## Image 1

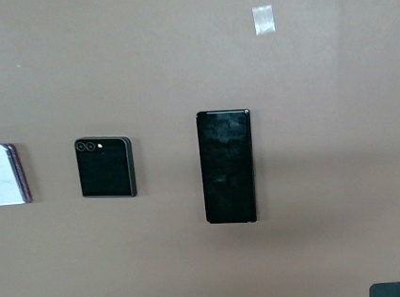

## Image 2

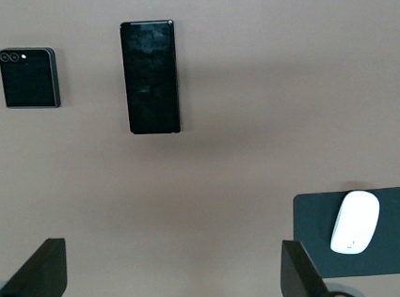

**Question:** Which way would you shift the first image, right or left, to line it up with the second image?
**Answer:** left

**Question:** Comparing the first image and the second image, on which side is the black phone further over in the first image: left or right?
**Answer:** right

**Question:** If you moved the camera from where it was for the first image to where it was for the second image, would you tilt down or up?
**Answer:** down

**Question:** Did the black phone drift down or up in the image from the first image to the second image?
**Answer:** up

